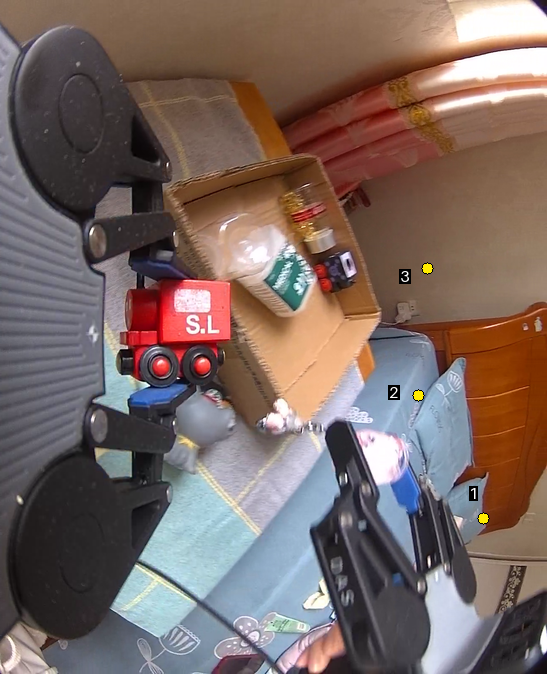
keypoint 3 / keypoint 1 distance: 170.8 centimeters.
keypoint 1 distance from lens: 143.7 centimeters.
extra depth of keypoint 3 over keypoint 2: 20.3 centimeters.
